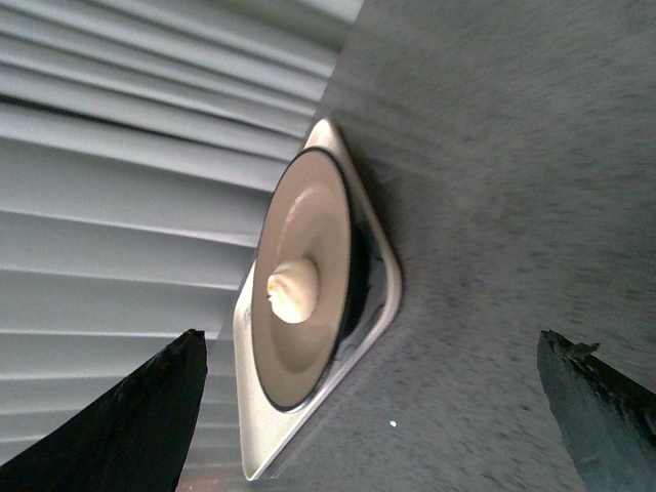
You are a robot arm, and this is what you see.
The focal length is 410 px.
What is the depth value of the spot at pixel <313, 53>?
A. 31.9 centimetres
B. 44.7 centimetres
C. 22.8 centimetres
B. 44.7 centimetres
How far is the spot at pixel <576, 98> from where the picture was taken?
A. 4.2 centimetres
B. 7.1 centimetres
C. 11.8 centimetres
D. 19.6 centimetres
D. 19.6 centimetres
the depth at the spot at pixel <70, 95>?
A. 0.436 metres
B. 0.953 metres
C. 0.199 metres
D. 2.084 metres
A. 0.436 metres
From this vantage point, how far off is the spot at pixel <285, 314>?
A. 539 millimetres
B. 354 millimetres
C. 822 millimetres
B. 354 millimetres
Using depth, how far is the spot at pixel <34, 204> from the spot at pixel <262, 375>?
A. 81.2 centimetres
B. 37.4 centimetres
B. 37.4 centimetres
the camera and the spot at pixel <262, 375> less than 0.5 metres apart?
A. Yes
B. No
A. Yes
